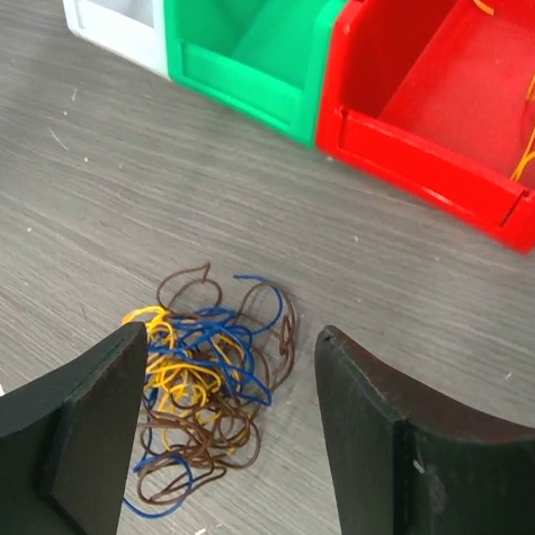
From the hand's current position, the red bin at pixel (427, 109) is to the right.
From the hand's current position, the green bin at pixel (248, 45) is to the right.
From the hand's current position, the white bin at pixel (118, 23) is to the left.
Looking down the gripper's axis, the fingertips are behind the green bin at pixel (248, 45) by 25.8 cm.
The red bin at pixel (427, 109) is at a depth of 27.4 cm.
